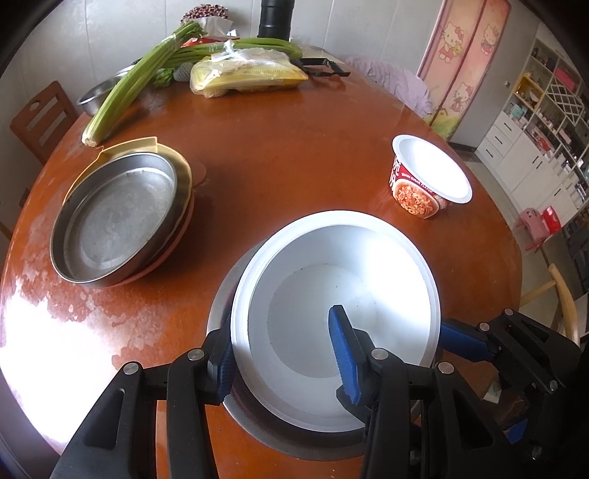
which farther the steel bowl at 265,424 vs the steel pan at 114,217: steel pan
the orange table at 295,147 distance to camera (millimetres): 263
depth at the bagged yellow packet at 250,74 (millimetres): 298
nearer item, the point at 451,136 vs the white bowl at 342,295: white bowl at 342,295
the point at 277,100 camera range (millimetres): 332
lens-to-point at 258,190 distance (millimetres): 221
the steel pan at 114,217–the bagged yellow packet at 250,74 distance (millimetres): 321
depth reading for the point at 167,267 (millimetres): 170
